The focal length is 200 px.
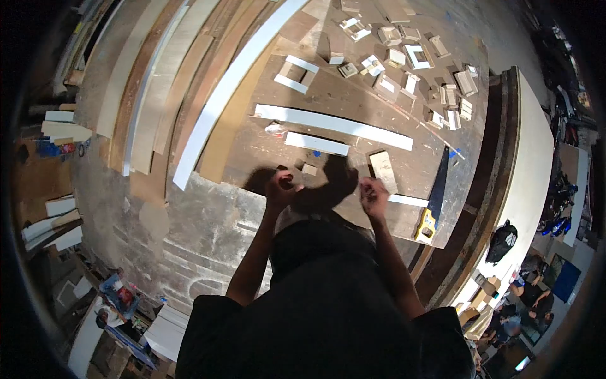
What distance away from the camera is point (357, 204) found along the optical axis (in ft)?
2.157

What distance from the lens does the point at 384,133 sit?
1.993 ft

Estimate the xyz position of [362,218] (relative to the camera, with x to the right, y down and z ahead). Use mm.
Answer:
(198, 105, 671)

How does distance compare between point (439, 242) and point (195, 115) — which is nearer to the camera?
point (195, 115)

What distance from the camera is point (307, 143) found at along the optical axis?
610 millimetres

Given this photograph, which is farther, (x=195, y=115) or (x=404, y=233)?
(x=404, y=233)

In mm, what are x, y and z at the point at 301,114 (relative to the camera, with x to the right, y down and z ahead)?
(-19, -239, 595)

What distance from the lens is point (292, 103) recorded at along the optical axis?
588 mm

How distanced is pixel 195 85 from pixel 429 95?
0.869 metres

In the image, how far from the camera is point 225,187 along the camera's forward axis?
4.349 ft

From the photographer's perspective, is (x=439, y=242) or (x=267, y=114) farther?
(x=439, y=242)

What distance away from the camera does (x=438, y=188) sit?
646 millimetres

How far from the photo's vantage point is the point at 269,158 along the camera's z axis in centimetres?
62.0

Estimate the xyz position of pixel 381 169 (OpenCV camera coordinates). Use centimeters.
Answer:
(25.0, -6.3, 62.0)

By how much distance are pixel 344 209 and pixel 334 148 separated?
20.6 centimetres

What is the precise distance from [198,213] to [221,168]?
3.198ft

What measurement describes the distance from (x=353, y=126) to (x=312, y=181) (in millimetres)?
224

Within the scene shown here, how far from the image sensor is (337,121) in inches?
23.76

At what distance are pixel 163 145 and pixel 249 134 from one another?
1.039 ft

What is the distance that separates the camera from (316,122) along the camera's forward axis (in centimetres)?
60.3

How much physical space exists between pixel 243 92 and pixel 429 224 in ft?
2.745
